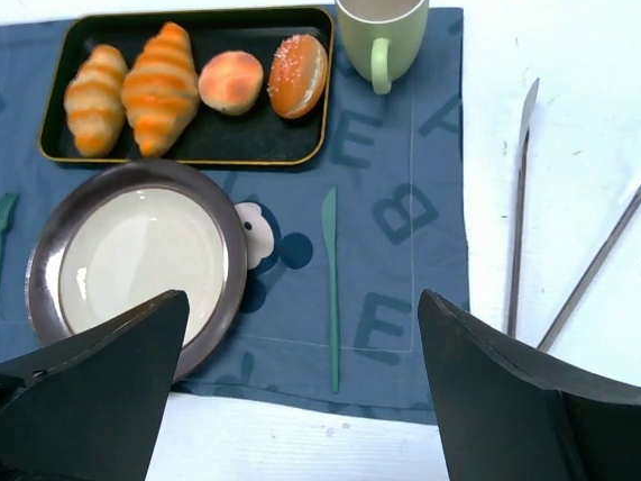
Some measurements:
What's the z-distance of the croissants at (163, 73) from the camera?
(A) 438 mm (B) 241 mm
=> (A) 438 mm
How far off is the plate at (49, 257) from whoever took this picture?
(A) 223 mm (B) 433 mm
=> (B) 433 mm
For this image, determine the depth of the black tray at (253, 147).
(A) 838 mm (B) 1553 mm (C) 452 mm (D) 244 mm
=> (C) 452 mm
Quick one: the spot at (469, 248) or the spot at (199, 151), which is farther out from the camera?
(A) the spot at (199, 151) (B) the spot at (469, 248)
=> (A) the spot at (199, 151)
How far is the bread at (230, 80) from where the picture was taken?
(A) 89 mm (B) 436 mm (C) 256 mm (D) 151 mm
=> (B) 436 mm
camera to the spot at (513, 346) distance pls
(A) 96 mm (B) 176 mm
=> (A) 96 mm
